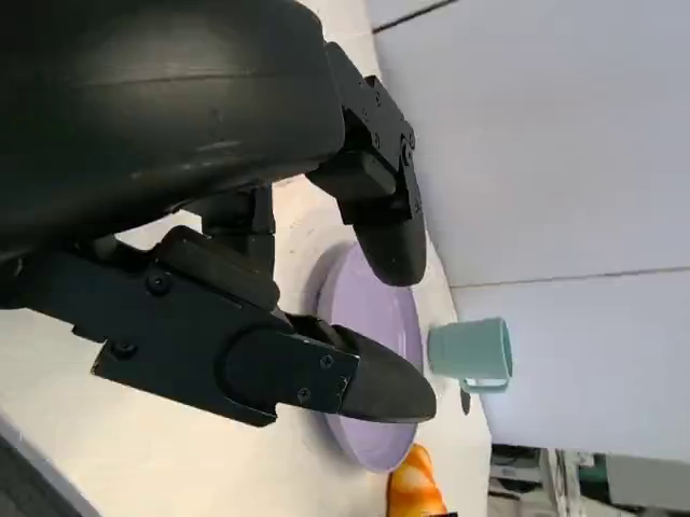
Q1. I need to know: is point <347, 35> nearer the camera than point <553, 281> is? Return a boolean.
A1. true

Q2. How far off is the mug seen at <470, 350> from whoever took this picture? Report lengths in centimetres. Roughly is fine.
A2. about 57 centimetres

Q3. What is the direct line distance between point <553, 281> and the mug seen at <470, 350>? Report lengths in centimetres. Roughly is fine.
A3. about 21 centimetres

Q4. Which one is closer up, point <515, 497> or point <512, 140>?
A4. point <512, 140>

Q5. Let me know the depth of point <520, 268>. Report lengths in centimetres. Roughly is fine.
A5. about 68 centimetres

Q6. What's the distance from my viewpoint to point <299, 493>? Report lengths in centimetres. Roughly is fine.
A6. about 30 centimetres

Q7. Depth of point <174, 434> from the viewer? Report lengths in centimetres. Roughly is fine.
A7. about 21 centimetres

